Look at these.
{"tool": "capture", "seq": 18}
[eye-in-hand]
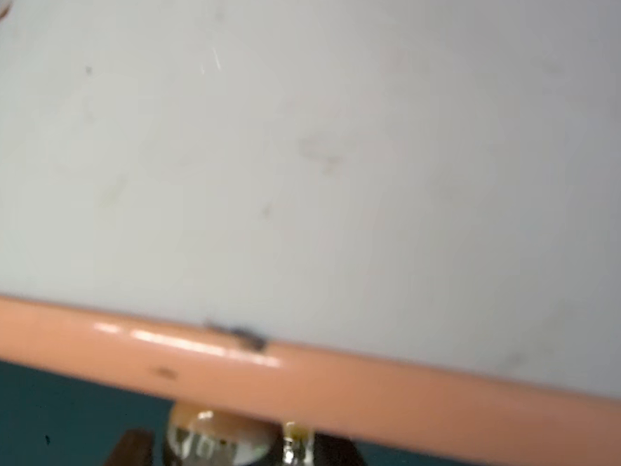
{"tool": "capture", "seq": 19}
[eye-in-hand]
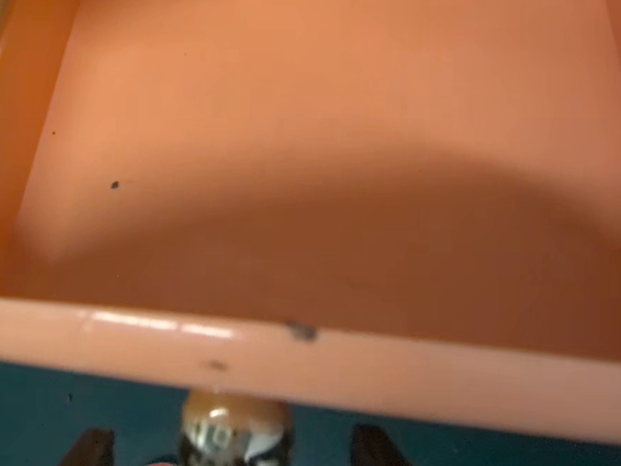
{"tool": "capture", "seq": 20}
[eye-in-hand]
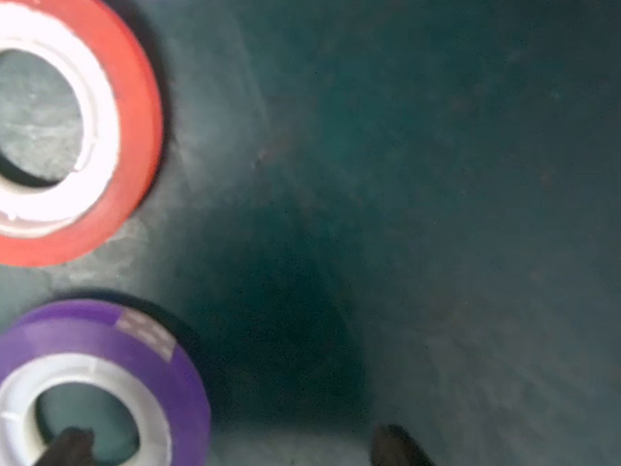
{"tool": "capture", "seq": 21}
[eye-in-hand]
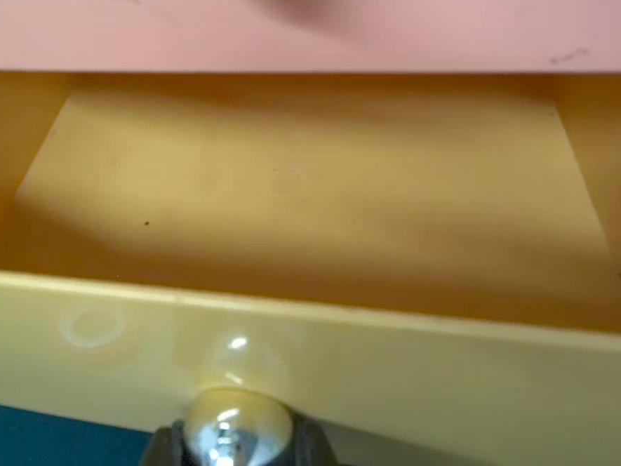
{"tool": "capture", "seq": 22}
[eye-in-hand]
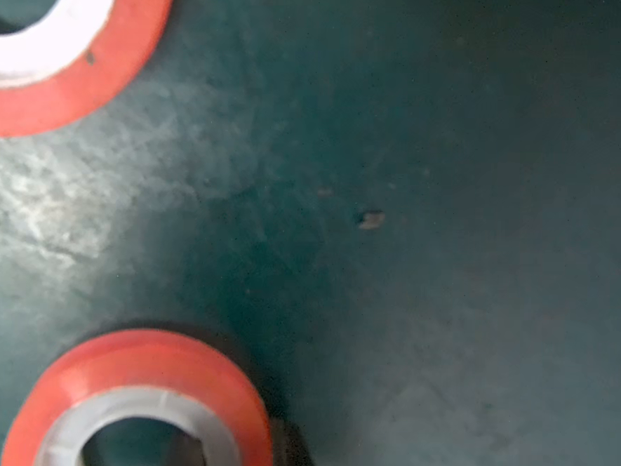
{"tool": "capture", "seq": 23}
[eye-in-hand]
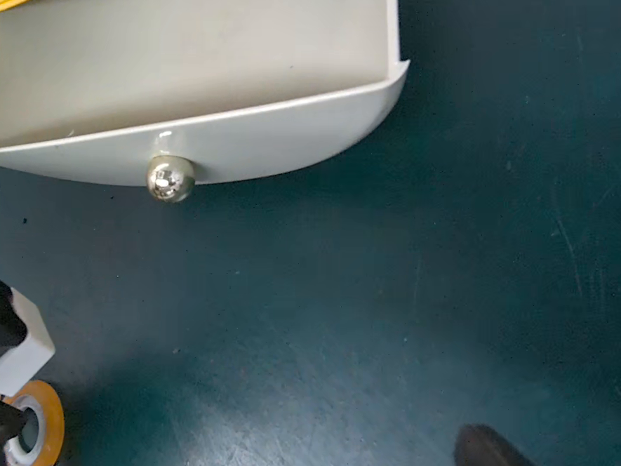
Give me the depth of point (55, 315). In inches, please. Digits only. 11.4
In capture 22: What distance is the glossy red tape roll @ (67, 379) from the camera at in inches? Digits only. 3.1
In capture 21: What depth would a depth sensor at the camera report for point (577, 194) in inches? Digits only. 8.7
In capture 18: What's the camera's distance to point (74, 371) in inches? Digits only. 2.2
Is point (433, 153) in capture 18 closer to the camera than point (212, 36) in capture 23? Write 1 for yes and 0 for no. 1
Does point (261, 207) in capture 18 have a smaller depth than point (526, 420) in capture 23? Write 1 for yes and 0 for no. 1
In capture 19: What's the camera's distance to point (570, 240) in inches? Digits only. 5.0
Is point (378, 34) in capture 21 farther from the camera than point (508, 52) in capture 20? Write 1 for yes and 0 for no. 0
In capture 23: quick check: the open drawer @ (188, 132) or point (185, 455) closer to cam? open drawer @ (188, 132)
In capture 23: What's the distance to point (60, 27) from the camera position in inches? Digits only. 10.0
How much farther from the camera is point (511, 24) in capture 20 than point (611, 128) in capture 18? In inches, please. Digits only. 0.9
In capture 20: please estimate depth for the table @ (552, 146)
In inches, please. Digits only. 4.0
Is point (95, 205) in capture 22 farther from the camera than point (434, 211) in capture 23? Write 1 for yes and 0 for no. 0
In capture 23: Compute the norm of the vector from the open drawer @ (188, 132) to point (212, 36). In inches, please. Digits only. 4.9
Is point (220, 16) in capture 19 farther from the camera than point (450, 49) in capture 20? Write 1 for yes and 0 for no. 1
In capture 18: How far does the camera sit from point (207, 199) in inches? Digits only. 2.4
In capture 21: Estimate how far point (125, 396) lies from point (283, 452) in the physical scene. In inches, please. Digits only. 1.5
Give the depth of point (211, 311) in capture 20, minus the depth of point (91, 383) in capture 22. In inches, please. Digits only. 0.9
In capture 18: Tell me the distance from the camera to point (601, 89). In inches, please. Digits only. 2.8
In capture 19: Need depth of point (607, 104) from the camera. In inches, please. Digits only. 5.0
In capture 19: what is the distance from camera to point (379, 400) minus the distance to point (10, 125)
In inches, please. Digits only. -1.8
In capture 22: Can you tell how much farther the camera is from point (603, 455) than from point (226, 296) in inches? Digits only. 1.2
